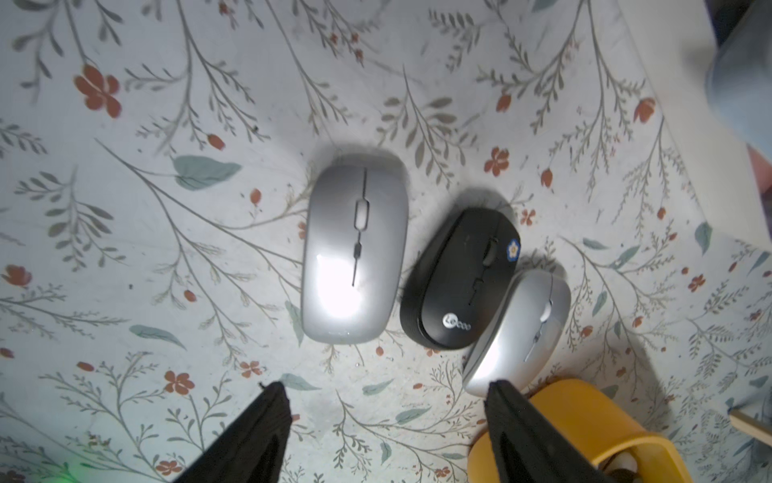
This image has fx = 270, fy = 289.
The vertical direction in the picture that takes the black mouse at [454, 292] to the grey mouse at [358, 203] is up.
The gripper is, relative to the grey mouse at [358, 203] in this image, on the right.
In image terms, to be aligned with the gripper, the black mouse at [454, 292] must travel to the left.
